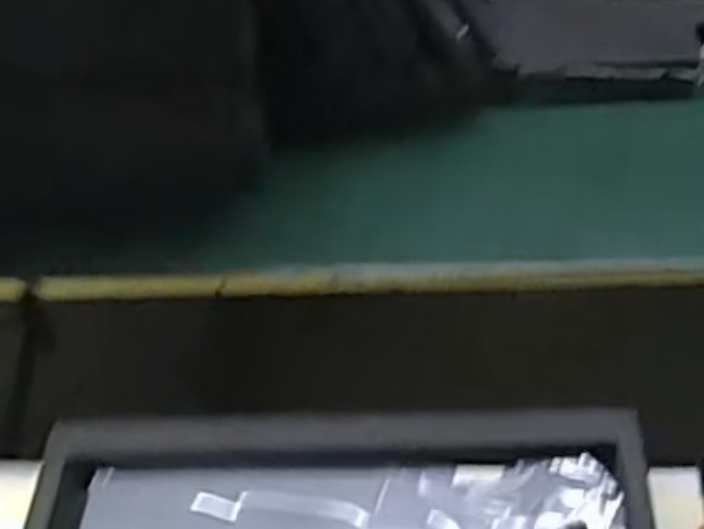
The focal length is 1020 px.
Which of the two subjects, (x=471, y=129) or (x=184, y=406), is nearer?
(x=471, y=129)

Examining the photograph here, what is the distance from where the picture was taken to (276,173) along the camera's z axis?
1.658 ft

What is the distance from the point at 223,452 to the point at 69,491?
0.08 m

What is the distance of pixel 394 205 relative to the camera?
0.52 meters

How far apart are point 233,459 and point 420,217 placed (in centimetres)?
15.4

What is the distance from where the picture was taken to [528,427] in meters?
0.50

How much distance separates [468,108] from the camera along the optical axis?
527mm

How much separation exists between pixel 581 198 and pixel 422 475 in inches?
6.38

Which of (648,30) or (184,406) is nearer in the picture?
(648,30)

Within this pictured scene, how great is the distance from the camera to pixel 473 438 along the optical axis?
506mm

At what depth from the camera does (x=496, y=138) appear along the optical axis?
20.48 inches

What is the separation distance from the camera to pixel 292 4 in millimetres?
474

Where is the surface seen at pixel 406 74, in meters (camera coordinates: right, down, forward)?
(0.028, -0.094, 0.505)

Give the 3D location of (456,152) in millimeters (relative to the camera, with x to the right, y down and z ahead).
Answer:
(54, -57, 518)

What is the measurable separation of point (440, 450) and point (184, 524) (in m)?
0.13

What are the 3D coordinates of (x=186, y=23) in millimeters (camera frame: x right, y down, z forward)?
(-65, -96, 415)

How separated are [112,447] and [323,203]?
0.16 metres

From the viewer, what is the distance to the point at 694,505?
508 mm

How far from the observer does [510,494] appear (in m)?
0.50

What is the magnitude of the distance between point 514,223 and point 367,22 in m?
0.13
